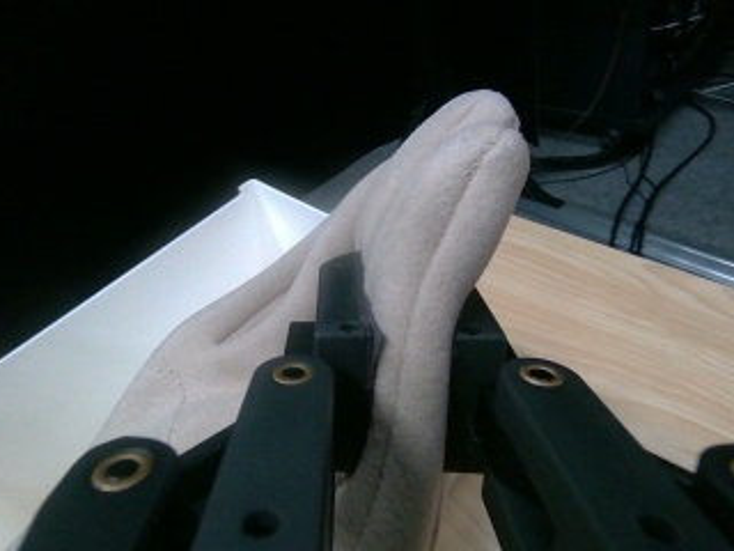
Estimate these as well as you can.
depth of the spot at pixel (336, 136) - 131.8 cm
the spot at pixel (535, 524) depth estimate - 6.7 cm
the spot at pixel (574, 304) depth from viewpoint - 40.7 cm
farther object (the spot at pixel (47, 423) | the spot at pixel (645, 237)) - the spot at pixel (645, 237)
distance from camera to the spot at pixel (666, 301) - 38.8 cm
